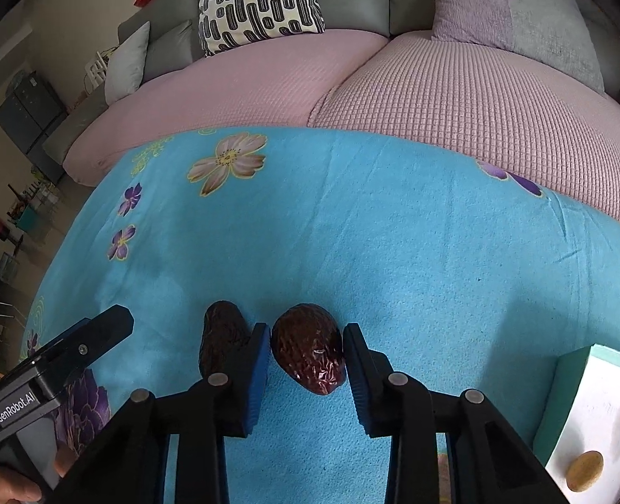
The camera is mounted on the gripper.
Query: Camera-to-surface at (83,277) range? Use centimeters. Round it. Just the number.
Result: 21
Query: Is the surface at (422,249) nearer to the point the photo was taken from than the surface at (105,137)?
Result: Yep.
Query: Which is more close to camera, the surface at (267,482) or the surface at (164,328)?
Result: surface at (267,482)
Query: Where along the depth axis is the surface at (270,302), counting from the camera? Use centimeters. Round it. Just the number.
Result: 15
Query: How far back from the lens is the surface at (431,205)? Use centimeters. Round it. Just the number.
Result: 15
